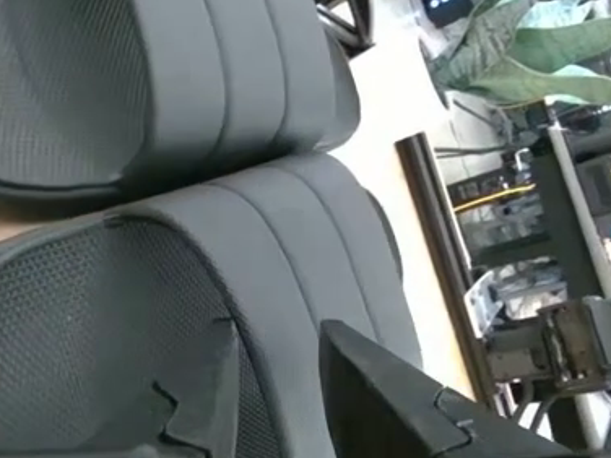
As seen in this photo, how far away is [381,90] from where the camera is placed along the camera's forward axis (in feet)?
1.737

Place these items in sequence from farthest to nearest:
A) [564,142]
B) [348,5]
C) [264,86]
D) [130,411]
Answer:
1. [564,142]
2. [348,5]
3. [264,86]
4. [130,411]

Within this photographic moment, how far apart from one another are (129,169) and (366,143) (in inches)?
17.02

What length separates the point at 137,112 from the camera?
0.127m

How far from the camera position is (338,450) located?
0.092 metres

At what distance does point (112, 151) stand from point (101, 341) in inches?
1.83

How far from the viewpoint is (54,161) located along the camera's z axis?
0.114 metres

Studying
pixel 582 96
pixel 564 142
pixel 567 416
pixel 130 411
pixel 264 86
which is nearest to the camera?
pixel 130 411

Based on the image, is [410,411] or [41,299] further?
[41,299]

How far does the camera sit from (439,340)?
0.558 metres

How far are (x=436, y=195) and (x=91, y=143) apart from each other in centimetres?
56.2

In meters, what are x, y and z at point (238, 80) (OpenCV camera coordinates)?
(-0.019, -0.041, 0.144)

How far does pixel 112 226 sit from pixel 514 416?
582mm

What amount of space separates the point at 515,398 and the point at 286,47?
0.594 metres

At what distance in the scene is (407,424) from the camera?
0.221 feet

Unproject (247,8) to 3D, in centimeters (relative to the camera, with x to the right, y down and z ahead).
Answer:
(-1.7, -6.3, 15.0)

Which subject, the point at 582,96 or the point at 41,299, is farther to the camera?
the point at 582,96

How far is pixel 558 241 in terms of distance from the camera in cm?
102.4

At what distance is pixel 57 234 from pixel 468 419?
0.294ft

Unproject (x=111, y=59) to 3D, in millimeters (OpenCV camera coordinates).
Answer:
(-48, -42, 125)

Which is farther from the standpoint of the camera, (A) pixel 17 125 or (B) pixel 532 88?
(B) pixel 532 88

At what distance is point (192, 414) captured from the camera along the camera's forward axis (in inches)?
2.55

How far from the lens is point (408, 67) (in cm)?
51.5
